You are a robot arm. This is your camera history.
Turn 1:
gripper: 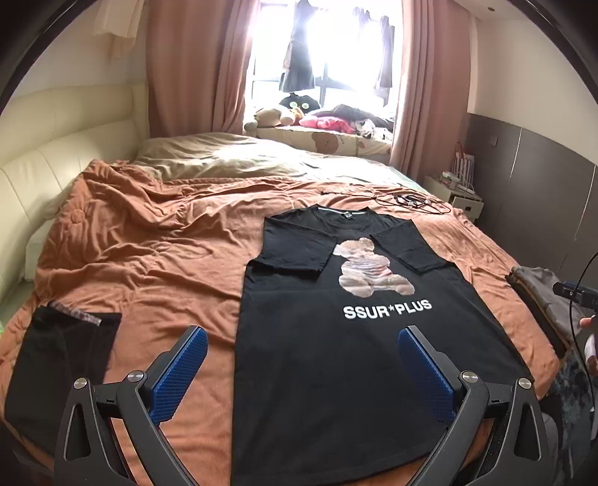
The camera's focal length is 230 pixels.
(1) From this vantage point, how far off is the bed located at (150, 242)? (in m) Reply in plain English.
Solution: 0.541 m or so.
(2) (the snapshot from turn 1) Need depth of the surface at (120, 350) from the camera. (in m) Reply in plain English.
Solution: About 0.279 m.
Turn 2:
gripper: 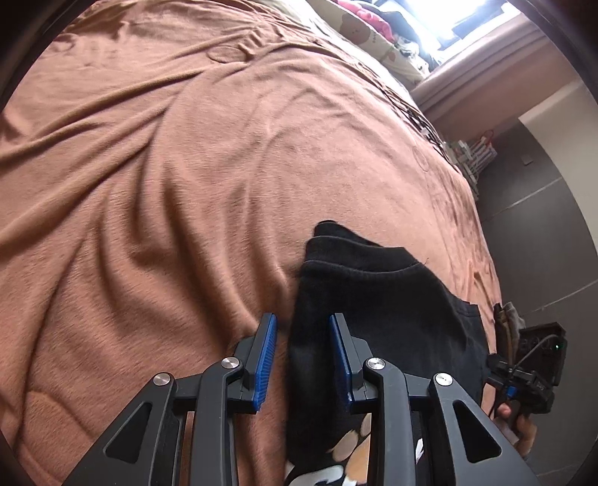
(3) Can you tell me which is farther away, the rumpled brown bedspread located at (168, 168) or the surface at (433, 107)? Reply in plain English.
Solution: The surface at (433, 107) is the more distant one.
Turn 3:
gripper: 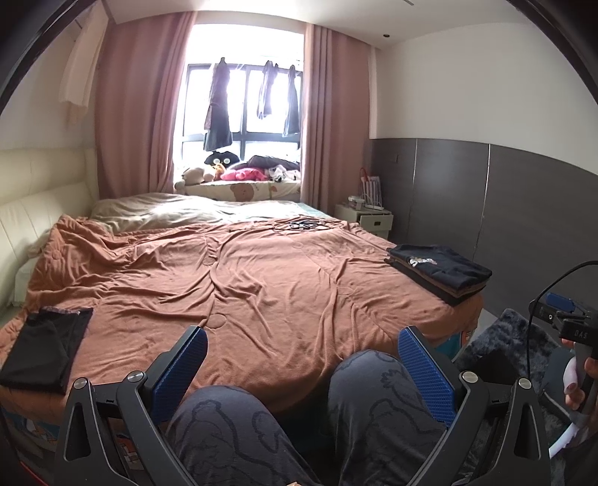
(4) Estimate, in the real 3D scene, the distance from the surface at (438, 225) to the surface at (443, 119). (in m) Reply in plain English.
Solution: 0.869 m
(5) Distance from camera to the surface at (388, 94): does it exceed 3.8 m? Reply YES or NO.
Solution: NO
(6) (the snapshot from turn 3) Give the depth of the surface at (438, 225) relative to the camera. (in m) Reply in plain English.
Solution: Close to 1.559 m.
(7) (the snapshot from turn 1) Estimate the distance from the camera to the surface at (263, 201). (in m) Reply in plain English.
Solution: Somewhere near 0.726 m.
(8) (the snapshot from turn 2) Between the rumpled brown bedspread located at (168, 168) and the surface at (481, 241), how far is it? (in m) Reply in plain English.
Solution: Best guess: 0.622 m.
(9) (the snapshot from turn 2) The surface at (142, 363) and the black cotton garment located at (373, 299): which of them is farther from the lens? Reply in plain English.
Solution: The black cotton garment located at (373, 299) is further.
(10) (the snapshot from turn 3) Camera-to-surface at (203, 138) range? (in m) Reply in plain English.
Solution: I'd say 1.820 m.
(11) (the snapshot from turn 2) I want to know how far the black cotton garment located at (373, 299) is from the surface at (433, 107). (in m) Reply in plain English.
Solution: Best guess: 1.536 m.
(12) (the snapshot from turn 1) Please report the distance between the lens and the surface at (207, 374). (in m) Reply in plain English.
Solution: Close to 0.287 m.
